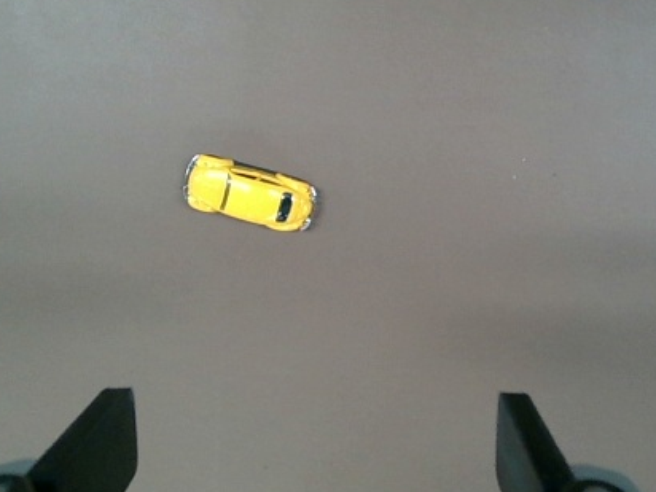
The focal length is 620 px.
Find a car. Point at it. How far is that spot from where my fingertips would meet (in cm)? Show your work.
Where the fingertips would meet: pixel (321, 406), depth ≈ 16.4 cm
Car: pixel (250, 193), depth ≈ 50.0 cm
Forward = object depth − fingertip depth = 50.0 − 16.4 = 33.6 cm
Right of the fingertips ≈ -7.9 cm
Down from the fingertips ≈ -5.1 cm
Total distance = √(forward² + right² + down²) = √(33.6² + (-7.9)² + (-5.1)²) = 34.9 cm
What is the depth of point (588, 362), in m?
0.546
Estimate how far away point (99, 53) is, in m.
0.524
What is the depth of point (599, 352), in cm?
54.5
